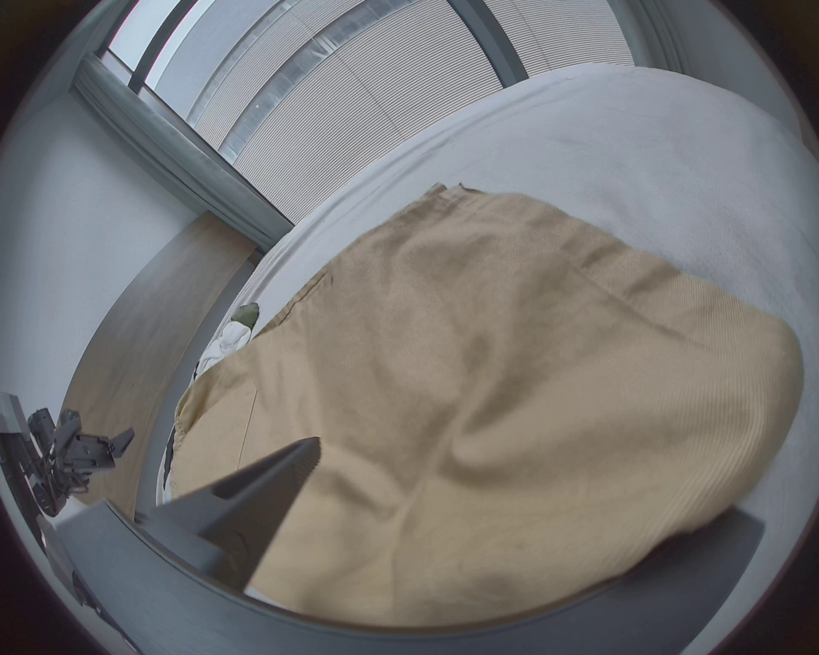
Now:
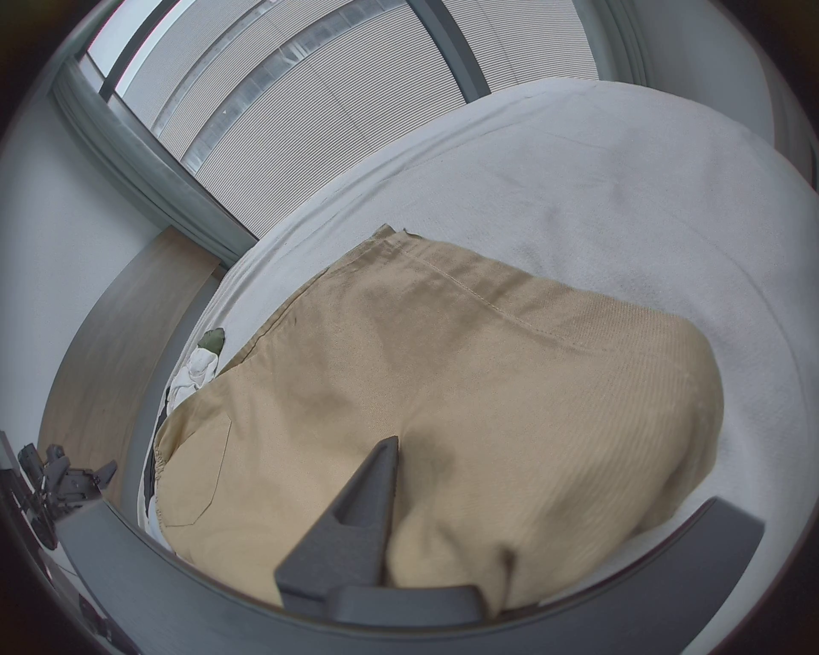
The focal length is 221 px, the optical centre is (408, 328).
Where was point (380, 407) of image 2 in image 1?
[445, 356]
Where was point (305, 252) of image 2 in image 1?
[347, 223]
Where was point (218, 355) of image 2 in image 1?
[251, 328]
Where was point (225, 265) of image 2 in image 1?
[262, 250]
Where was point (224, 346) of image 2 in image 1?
[258, 320]
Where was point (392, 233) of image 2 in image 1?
[445, 190]
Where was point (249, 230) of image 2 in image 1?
[286, 217]
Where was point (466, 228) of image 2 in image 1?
[529, 180]
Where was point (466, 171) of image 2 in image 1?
[518, 137]
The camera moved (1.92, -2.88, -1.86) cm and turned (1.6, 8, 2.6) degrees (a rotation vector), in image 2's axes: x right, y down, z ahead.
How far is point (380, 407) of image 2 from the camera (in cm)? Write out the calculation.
Match in image 1: (445, 356)
Lens distortion: small
Without the rotation = (445, 356) rotated by (-1.6, -8, -2.6) degrees = (415, 361)
Parallax in y = 361 - 407 = -46 px
Pixels from centre = 361 - 328 = 33 px
Depth = (focal length * move down - pixels from centre * move ahead) / parallax = (221 * (-2.88) - 33 * (-1.86)) / (-46) = (-636.48 - (-61.38)) / (-46) = -575.1 / (-46) = 12.5 cm
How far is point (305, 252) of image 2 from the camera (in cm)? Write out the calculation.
Match in image 1: (347, 223)
Lens distortion: too large to triangulate
Depth by eye ~ 34.2 cm
